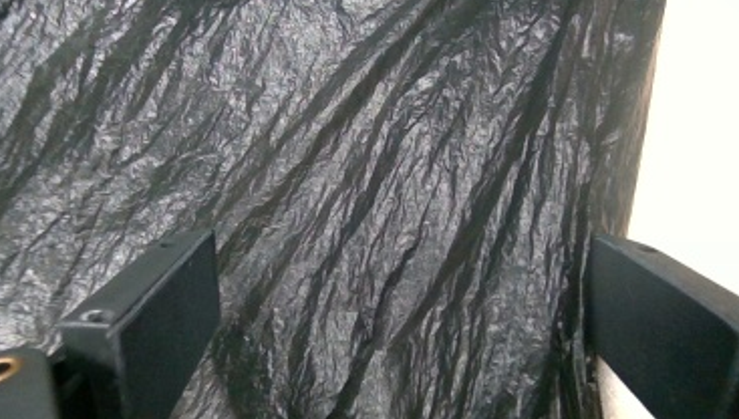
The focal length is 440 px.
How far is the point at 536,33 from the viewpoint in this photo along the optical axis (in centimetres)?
12.9

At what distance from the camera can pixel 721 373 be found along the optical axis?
62 mm

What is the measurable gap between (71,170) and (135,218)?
0.081ft

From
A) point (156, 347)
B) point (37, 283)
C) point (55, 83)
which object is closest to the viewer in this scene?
point (156, 347)

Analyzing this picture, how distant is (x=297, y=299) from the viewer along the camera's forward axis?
0.11 m

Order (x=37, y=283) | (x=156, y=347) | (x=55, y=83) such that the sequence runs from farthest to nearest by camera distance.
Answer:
(x=55, y=83) > (x=37, y=283) > (x=156, y=347)

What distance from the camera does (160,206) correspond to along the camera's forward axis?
0.353 feet

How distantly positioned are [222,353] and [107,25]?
4.68 inches

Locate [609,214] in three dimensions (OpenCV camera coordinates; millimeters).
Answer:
(56, 1, 104)

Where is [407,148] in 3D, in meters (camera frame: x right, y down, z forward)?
(0.011, -0.018, 0.126)

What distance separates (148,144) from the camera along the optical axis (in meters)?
0.13

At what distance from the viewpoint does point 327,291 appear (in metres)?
0.11

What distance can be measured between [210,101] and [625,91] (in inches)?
4.53

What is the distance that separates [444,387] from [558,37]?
101 mm

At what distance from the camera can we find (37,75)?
13.2 cm

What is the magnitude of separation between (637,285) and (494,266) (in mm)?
28

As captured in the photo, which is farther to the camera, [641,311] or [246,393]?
[246,393]

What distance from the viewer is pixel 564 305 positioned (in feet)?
0.32

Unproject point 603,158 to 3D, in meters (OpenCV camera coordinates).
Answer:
(0.057, -0.013, 0.109)

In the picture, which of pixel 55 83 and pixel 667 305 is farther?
pixel 55 83

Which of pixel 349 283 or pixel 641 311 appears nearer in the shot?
pixel 641 311

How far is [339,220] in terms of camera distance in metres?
0.12

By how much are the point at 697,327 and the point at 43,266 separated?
128 millimetres
